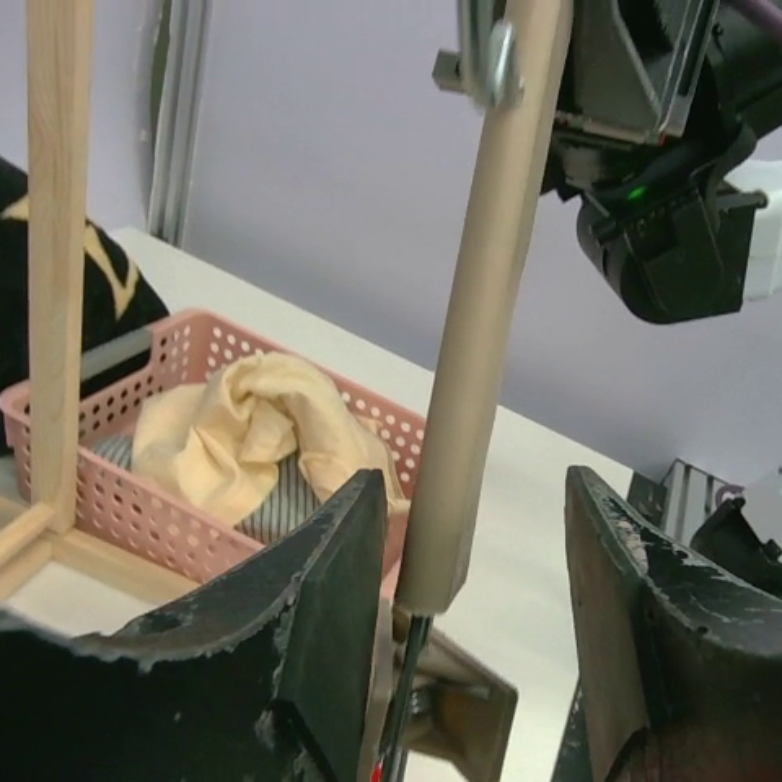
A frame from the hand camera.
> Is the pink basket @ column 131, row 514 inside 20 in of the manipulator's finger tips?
Yep.
